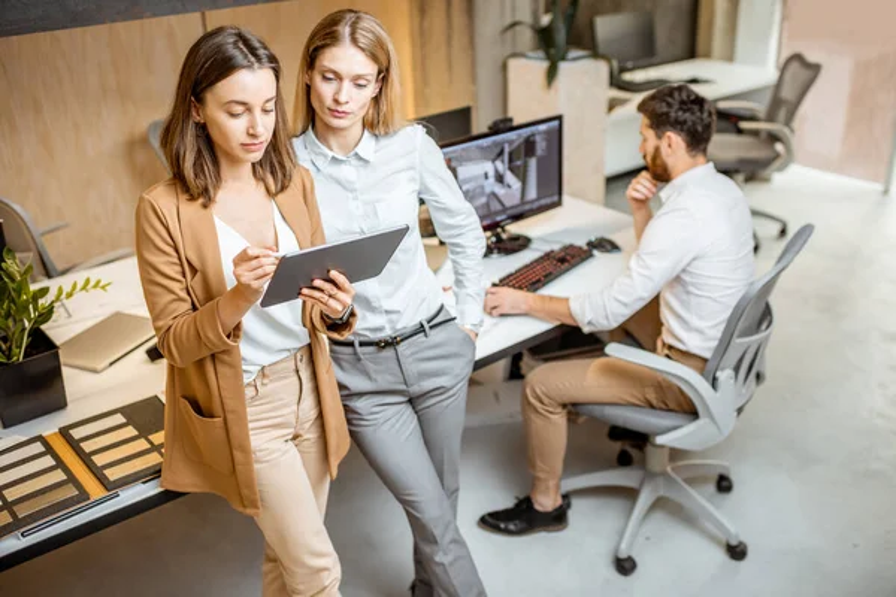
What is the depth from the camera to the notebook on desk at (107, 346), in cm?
254.9
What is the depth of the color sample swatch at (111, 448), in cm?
206.6
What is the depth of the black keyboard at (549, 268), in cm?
289.7
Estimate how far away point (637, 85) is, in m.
5.39
